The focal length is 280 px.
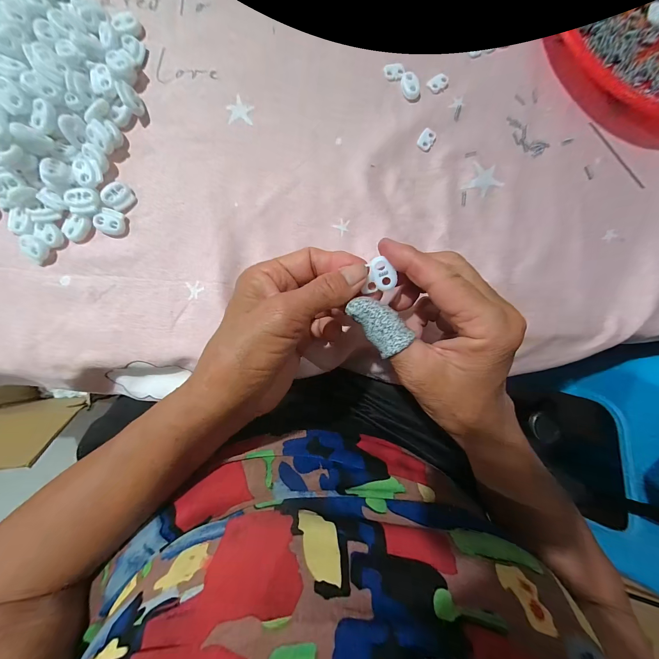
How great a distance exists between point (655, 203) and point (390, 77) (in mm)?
271

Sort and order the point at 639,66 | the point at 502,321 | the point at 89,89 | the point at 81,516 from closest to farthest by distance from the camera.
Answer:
the point at 502,321
the point at 81,516
the point at 89,89
the point at 639,66

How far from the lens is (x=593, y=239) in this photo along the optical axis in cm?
26.0

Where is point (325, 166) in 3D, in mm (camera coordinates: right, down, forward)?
(-3, -141, 244)

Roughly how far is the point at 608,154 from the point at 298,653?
432 mm

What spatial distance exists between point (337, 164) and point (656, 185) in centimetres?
30.1

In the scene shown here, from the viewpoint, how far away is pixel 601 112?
0.269 meters

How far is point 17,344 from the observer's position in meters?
0.218

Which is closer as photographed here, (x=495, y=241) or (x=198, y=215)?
(x=198, y=215)

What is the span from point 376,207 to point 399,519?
0.771ft

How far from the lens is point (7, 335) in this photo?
0.713ft

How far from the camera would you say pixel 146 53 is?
0.230 metres

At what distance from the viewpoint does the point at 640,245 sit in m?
0.261

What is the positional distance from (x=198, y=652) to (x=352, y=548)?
74mm

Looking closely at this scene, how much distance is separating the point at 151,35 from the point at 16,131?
13.2 cm

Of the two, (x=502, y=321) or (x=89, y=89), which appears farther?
(x=89, y=89)

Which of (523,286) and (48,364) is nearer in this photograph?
(48,364)

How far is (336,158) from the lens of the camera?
244 millimetres

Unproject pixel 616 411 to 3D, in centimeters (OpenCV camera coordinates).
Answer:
(35.2, 10.0, 34.6)

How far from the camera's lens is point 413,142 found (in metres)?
0.251

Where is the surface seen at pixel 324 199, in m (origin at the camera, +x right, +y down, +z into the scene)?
(-0.005, -0.111, 0.243)

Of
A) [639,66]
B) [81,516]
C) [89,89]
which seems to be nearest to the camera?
[81,516]

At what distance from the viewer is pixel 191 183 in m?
0.231
